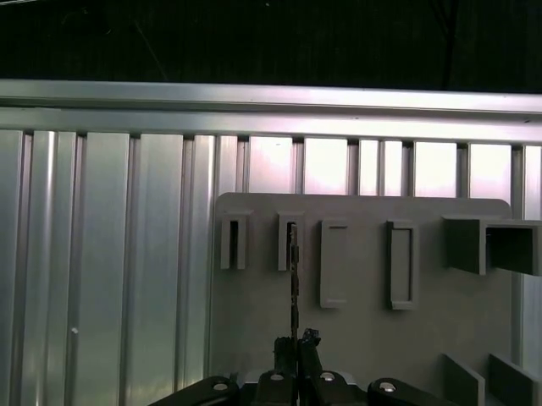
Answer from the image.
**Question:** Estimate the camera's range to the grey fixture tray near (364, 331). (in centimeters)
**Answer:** 23.2

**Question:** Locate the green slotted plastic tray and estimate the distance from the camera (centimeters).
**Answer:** Green slotted plastic tray not found

